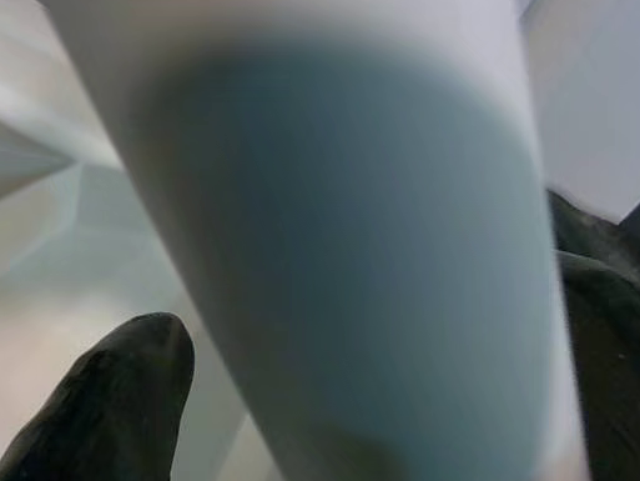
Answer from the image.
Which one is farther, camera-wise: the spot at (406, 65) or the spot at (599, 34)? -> The spot at (599, 34)
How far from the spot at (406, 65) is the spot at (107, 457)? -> About 63 mm
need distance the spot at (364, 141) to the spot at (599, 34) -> About 456 mm
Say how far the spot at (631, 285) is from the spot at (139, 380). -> About 72 mm
